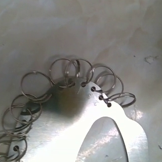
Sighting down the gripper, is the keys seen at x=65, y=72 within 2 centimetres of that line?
Yes.
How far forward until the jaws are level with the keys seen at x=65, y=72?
7.0 centimetres.
